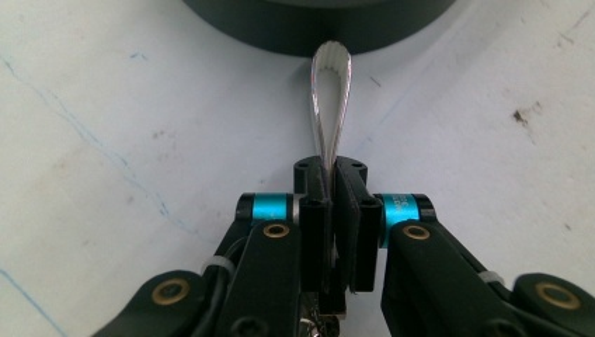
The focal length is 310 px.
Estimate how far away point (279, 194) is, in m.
0.081
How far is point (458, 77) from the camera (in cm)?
12.2
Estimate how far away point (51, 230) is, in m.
0.111
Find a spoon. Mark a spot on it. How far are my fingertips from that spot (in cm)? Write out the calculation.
Where the fingertips would meet: pixel (323, 188), depth ≈ 11.4 cm
Spoon: pixel (330, 91), depth ≈ 11.6 cm
Ahead = object depth - fingertip depth = 11.6 - 11.4 = 0.2 cm
Right of the fingertips ≈ 0.3 cm
Down from the fingertips ≈ -3.7 cm
Distance = sqrt(ahead^2 + right^2 + down^2) = sqrt(0.2^2 + 0.3^2 + (-3.7)^2) = 3.7 cm
